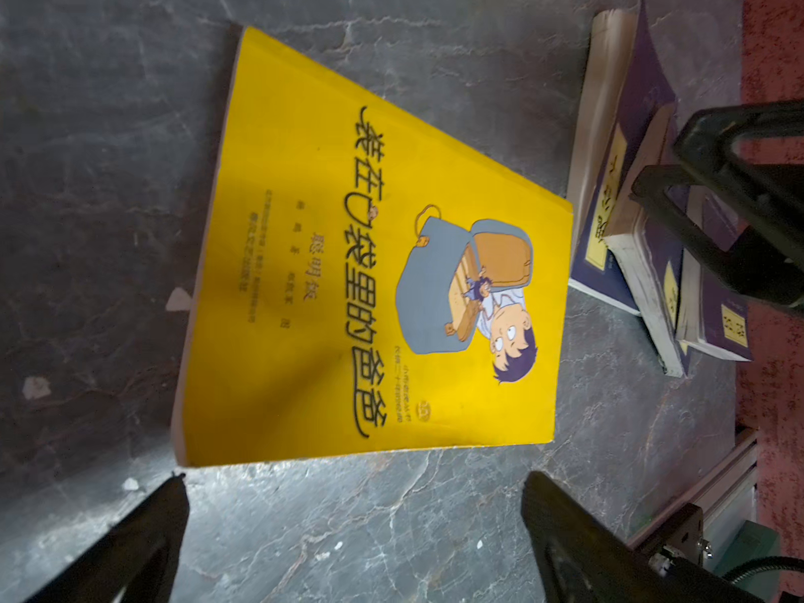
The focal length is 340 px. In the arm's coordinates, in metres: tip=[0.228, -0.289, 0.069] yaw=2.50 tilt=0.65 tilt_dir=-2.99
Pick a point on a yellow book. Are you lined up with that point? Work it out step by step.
Yellow book: at (381, 283)
Where the gripper would land if lowered vertically: (304, 443)
Gap right in the picture ≈ 0.038 m
Gap up in the picture ≈ 0.057 m
Picture right, in the arm's axes = (cos(yaw), sin(yaw)) = (cos(2.50), sin(2.50)) = (-0.801, 0.598)
Picture up, in the arm's axes = (-sin(yaw), cos(yaw)) = (-0.598, -0.801)
Move = gap right × picture right + gap up × picture up = 0.038 × (-0.801, 0.598) + 0.057 × (-0.598, -0.801) = (-0.065, -0.023) m
Target = tip + move = (0.228, -0.289) + (-0.065, -0.023) = (0.163, -0.312) m
Length of the move = √((-0.065)² + (-0.023)²) = 0.069 m
Lined up (within 0.02 m)? 0.069 ≥ 0.02, so no
